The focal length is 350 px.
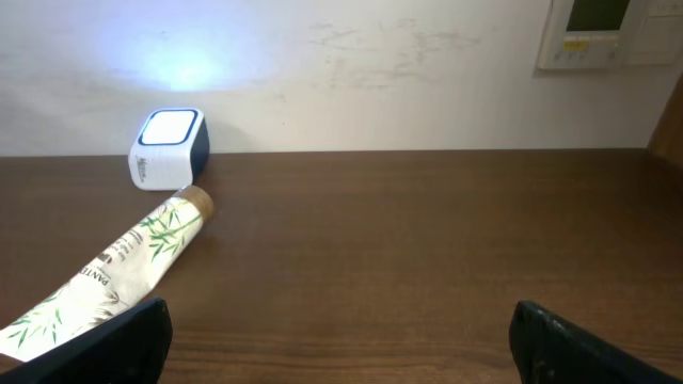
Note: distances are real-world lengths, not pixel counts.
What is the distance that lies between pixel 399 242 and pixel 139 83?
501 mm

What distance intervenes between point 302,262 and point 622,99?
2.028 ft

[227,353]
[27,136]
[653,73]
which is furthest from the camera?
[27,136]

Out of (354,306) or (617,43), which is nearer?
(354,306)

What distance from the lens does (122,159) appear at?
61.7 cm

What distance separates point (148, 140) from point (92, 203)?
0.12 meters

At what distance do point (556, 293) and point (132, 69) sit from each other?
2.178 ft

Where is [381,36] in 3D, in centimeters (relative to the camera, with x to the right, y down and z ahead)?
(6.8, -24.2, 54.2)

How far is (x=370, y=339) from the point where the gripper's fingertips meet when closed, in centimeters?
21.1

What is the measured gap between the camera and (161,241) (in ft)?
1.11

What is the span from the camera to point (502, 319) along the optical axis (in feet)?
0.98

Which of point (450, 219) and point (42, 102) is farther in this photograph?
point (42, 102)

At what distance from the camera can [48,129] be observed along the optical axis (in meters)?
0.61

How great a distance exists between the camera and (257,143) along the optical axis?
62.7 centimetres

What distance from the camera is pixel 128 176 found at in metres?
0.56

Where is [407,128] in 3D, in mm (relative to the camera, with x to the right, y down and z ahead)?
(122, -110, 614)

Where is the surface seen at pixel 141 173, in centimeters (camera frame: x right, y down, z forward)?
(-28.5, -2.5, 49.8)

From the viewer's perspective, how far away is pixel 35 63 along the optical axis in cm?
56.0

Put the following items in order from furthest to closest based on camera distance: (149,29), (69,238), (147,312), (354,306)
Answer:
(149,29) > (69,238) > (354,306) > (147,312)

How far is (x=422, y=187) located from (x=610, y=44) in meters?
0.38

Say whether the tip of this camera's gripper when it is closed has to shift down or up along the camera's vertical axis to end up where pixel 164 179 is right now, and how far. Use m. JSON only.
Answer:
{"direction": "up", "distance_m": 0.051}

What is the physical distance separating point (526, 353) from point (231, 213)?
415 mm

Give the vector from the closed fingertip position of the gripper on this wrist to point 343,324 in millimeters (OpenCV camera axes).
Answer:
(4, 81, 203)

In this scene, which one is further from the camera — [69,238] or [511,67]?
[511,67]

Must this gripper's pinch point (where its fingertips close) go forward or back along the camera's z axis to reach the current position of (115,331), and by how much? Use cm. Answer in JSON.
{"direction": "back", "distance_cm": 2.2}

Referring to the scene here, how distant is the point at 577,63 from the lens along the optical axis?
1.815 feet

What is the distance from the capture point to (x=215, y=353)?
275 mm
